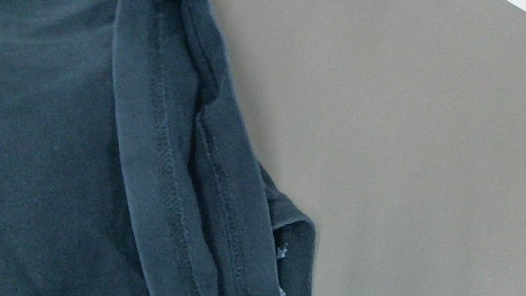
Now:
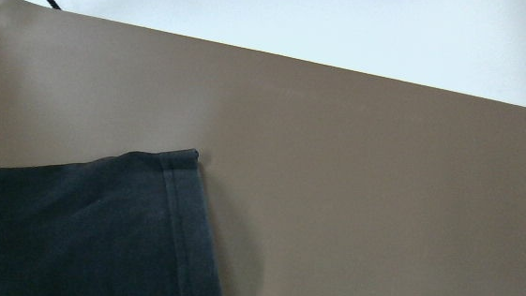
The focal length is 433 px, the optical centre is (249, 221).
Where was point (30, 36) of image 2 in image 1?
out of view
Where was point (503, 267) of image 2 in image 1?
out of view
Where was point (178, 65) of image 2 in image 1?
out of view
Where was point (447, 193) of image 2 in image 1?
out of view
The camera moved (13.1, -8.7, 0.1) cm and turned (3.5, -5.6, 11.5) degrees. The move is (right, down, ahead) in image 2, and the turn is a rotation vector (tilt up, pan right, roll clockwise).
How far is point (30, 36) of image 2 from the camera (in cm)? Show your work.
In image 1: out of view, so can't triangulate
Depth ≈ 34.8 cm
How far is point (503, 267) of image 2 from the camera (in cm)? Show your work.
In image 1: out of view, so can't triangulate
Depth ≈ 31.4 cm
